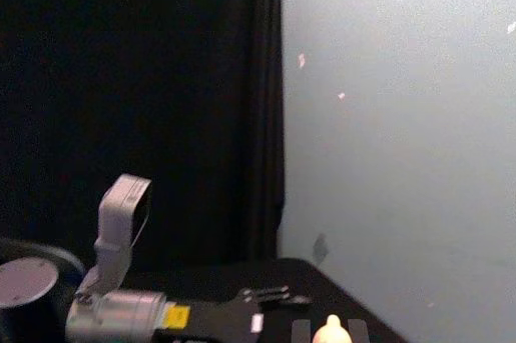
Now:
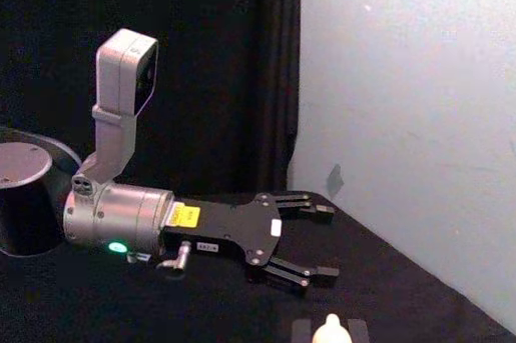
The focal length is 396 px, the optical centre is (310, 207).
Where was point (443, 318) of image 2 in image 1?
out of view
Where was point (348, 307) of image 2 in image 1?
out of view
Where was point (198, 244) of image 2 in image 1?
[187, 342]
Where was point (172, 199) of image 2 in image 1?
[165, 300]
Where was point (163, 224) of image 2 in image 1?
[156, 326]
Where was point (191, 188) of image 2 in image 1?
[185, 257]
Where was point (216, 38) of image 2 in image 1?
[207, 119]
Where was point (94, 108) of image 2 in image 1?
[97, 240]
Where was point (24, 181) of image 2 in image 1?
[33, 298]
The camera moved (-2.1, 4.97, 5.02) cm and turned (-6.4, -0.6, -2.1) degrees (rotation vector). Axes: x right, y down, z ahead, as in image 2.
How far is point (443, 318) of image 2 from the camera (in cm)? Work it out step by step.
In image 1: out of view, so can't triangulate
Depth by eye ≈ 46.4 cm
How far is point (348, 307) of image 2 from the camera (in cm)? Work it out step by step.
In image 1: out of view, so can't triangulate
Depth by eye ≈ 47.2 cm
